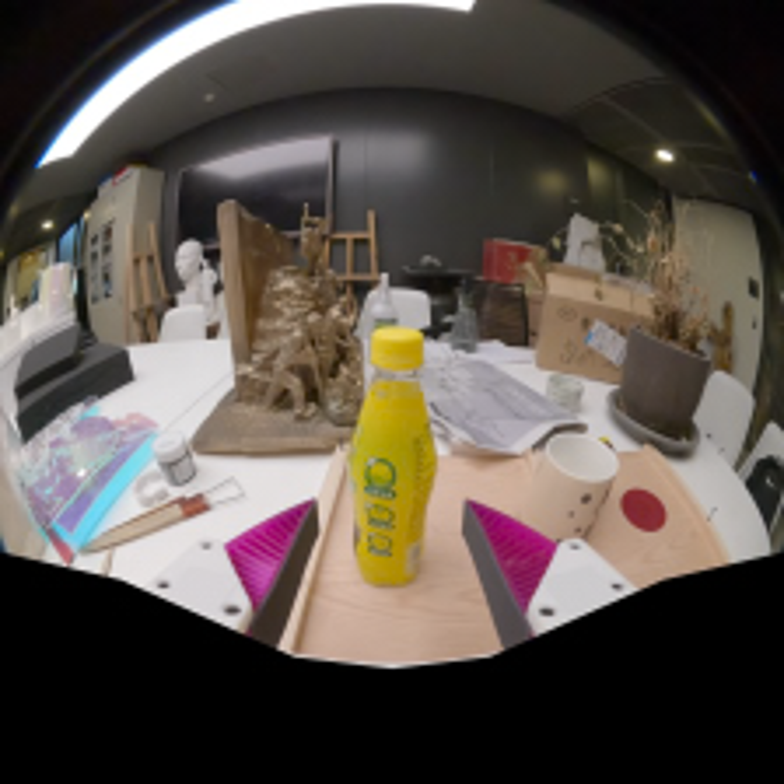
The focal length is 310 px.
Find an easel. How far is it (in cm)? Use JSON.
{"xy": [141, 313], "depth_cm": 189.9}
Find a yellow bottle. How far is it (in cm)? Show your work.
Location: (393, 460)
Edge pixels: (351, 455), (435, 455)
Apparent span = 435 - 351 = 84 px
Actual span ≈ 5.5 cm
Distance = focal length × actual span / apparent span = 310 × 5.5 / 84 = 20.3 cm
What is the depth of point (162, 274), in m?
2.14
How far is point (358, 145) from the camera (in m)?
1.84
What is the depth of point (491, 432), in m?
0.49
